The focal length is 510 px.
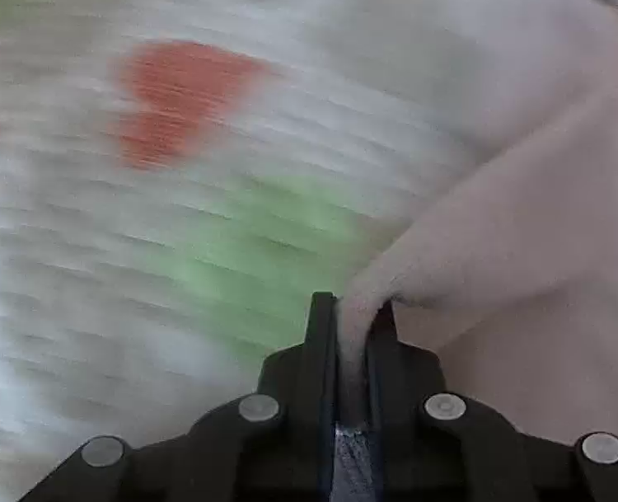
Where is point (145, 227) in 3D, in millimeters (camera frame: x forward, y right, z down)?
(228, -76, -9)

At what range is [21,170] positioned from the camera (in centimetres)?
23.5

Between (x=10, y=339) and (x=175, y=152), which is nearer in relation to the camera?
(x=10, y=339)

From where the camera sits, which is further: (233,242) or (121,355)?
(233,242)

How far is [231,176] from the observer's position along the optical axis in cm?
24.3

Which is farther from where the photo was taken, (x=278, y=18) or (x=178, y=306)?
(x=278, y=18)

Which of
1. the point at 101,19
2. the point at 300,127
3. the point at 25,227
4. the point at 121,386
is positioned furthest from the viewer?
the point at 101,19

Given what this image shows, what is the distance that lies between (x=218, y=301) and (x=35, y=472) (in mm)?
111

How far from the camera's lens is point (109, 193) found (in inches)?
9.24

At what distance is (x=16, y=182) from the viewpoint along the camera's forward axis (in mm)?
231

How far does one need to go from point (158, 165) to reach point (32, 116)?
88 millimetres

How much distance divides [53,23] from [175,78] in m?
0.11

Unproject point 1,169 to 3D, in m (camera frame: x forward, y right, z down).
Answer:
(0.233, -0.165, -0.037)

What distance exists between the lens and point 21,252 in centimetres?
21.6

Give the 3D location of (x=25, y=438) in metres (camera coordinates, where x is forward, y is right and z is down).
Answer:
(0.179, -0.118, 0.082)

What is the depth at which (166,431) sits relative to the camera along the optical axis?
18.9cm

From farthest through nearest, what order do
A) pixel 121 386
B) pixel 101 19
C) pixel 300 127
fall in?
pixel 101 19, pixel 300 127, pixel 121 386

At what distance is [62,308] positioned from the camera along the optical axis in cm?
20.6

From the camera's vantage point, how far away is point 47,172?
237 mm

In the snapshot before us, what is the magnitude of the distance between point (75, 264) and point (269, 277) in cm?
9.0

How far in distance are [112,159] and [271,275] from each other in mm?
103

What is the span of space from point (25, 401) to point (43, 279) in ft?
0.18

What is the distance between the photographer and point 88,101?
25.8cm
